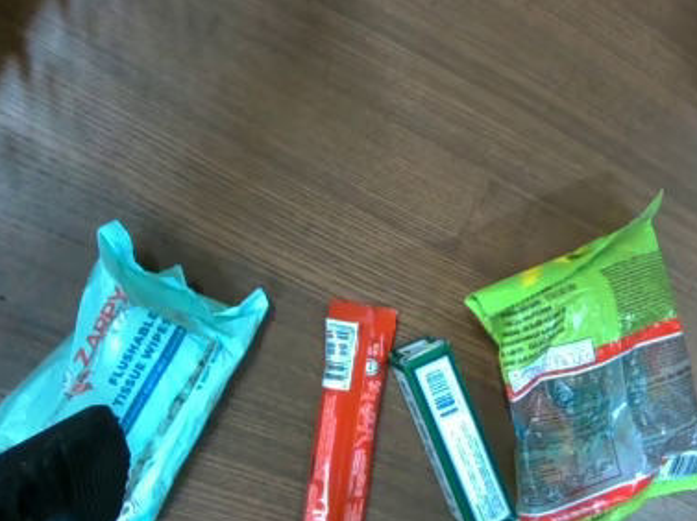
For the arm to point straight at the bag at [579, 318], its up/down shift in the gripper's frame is 104 mm down.
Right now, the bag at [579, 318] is 224 mm from the gripper tips.
